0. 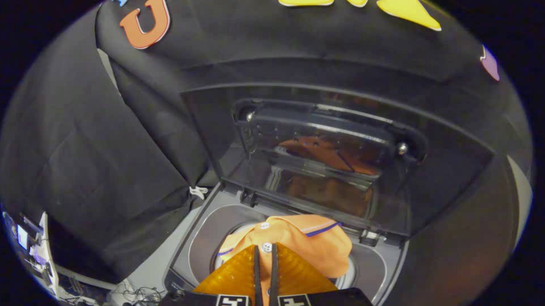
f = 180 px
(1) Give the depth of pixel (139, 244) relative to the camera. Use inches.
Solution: 34.5
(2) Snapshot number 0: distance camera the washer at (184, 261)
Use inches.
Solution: 9.3
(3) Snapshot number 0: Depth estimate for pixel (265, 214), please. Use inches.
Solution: 11.6
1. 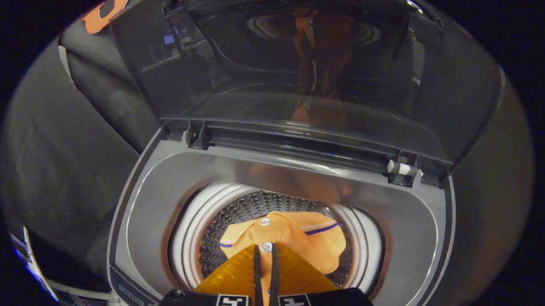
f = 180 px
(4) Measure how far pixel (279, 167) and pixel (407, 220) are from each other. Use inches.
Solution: 6.2
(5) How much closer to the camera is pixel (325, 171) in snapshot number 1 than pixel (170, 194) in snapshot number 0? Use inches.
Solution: 32.5
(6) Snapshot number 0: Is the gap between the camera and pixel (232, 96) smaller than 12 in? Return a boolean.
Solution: true
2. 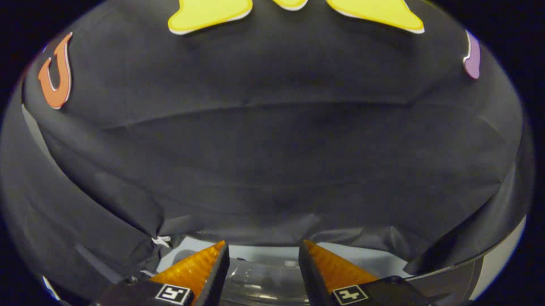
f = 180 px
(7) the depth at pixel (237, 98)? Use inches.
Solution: 11.9
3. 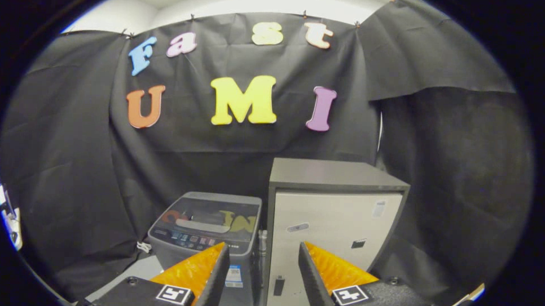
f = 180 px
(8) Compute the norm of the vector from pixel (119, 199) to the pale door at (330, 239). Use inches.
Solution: 47.5
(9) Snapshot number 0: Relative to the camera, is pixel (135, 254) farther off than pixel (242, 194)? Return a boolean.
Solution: true
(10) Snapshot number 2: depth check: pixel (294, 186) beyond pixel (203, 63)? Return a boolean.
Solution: true
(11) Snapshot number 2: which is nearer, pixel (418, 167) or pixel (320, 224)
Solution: pixel (418, 167)
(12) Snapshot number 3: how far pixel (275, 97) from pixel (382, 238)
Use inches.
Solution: 31.7
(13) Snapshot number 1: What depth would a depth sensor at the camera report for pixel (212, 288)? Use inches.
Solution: 2.5
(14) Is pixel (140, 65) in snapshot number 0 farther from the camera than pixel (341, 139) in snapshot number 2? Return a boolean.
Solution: true
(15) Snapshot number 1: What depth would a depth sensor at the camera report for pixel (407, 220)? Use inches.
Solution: 5.6
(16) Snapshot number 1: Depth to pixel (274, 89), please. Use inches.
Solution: 5.9
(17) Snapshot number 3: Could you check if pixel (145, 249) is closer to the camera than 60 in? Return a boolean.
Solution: true
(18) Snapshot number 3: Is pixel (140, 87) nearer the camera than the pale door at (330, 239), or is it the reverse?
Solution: pale door at (330, 239)
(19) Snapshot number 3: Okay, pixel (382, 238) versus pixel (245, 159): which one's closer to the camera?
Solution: pixel (382, 238)
